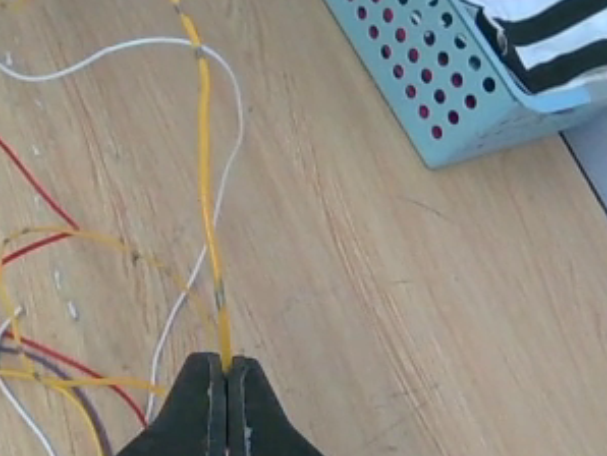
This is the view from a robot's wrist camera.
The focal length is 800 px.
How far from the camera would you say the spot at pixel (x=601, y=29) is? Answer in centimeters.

53.9

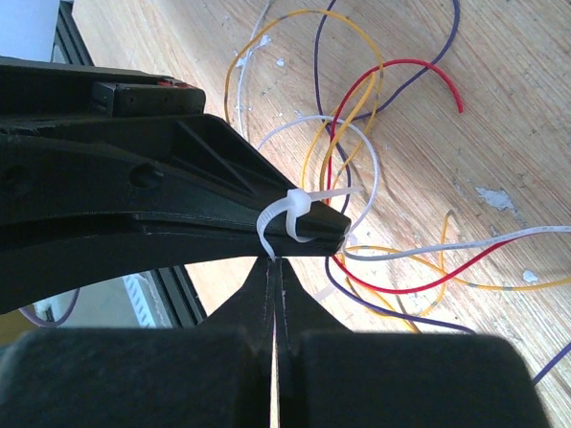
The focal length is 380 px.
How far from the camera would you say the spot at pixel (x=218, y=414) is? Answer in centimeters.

3.3

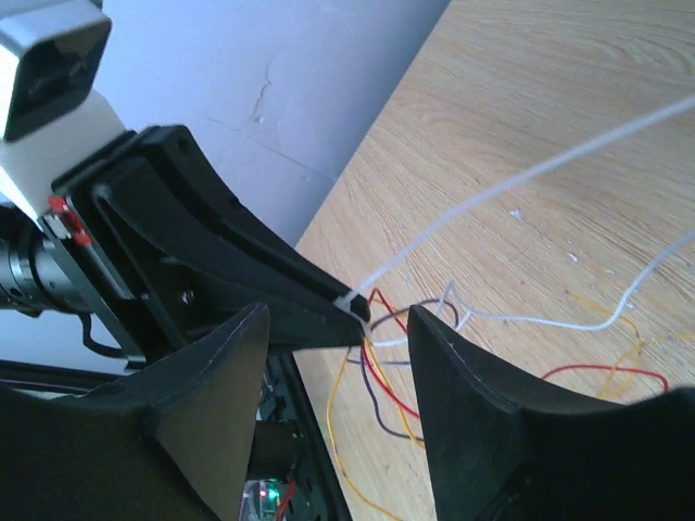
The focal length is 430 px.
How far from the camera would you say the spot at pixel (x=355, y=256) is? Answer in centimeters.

52.8

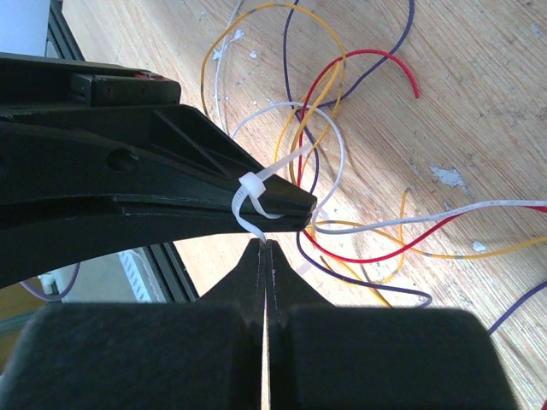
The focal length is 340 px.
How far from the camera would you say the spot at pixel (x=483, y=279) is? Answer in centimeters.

15.5

